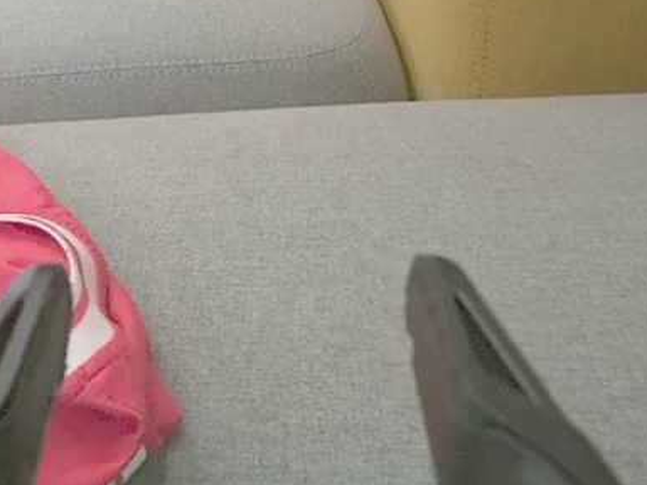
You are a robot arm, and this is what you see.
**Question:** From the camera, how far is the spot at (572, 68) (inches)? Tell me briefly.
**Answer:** I'd estimate 23.6 inches.

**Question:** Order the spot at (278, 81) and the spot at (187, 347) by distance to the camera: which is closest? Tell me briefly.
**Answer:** Closer: the spot at (187, 347)

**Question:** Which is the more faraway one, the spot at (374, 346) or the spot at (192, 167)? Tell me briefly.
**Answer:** The spot at (192, 167), by depth.

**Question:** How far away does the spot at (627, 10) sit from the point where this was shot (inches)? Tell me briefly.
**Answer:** Roughly 22.6 inches from the viewpoint.

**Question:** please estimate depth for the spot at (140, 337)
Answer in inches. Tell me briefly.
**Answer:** 10.6 inches.

